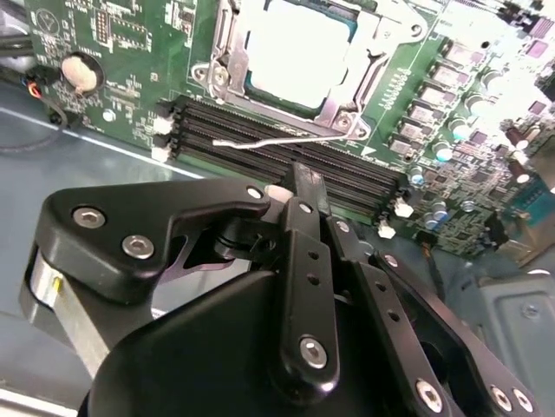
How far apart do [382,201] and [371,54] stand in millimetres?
92

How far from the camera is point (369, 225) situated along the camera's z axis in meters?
0.23

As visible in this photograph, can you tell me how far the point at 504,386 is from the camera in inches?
3.33

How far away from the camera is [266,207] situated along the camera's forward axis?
0.12 metres

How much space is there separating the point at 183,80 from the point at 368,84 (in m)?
0.10

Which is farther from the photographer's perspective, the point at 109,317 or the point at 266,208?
the point at 266,208

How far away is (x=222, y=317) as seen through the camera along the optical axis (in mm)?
72

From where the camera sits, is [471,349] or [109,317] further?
[471,349]

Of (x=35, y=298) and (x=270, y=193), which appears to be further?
(x=270, y=193)

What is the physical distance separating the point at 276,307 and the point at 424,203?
172 mm

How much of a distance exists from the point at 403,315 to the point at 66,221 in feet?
0.27

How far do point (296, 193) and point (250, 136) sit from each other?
0.273ft

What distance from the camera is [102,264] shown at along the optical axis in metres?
0.07

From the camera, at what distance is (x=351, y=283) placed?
0.10 meters

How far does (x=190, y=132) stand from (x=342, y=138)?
0.09m

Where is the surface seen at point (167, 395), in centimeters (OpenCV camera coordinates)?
(-1.7, 3.0, 5.4)

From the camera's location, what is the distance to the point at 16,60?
21.5 centimetres

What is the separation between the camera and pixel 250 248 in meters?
0.12

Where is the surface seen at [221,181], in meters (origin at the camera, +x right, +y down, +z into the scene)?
(-0.018, -0.008, 0.113)

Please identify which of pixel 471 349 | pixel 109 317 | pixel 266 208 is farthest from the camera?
pixel 266 208

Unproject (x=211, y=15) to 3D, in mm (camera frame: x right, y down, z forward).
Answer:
(-32, -93, 167)

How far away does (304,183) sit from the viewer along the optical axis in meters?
0.14

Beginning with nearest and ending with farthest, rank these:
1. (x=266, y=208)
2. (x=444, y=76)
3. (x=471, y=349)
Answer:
(x=471, y=349)
(x=266, y=208)
(x=444, y=76)
